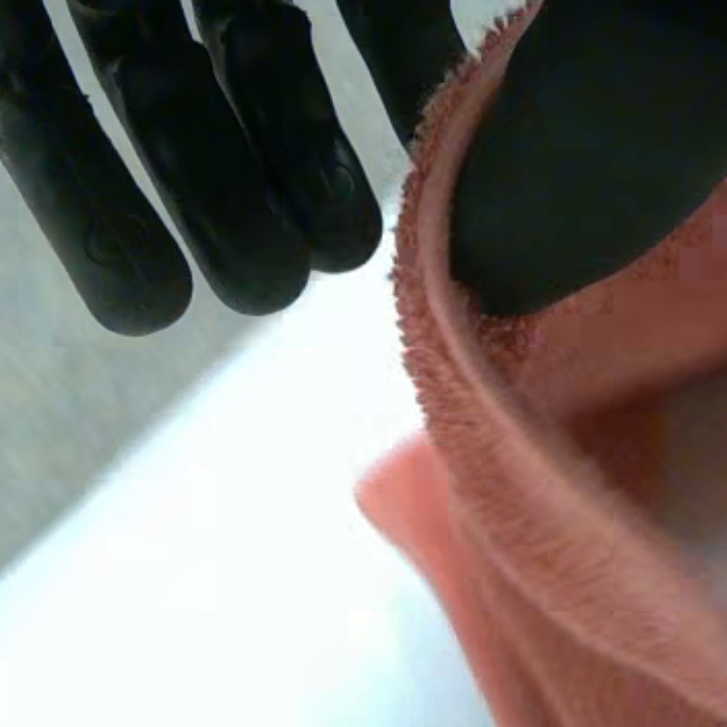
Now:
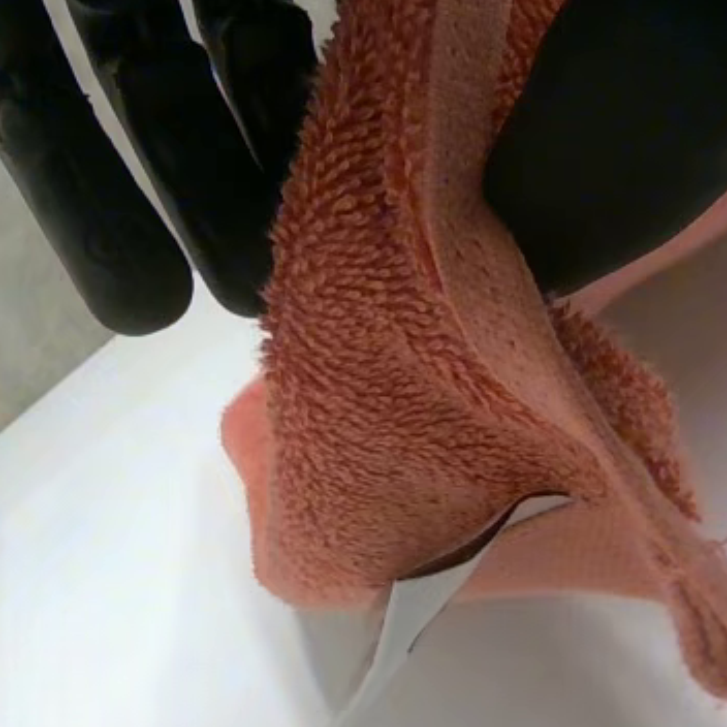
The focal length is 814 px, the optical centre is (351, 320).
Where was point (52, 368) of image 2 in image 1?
out of view
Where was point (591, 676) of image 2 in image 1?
out of view
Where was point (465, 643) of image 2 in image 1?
out of view
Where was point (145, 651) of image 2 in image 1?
out of view
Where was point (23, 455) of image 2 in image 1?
out of view
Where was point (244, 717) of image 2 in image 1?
out of view
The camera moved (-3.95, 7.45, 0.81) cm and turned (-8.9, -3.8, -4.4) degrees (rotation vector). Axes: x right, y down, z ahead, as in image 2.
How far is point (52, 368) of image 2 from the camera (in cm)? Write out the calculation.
In image 1: out of view, so can't triangulate
Depth ~ 70.3 cm
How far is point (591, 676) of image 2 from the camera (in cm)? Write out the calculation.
In image 1: out of view, so can't triangulate
Depth ~ 22.7 cm
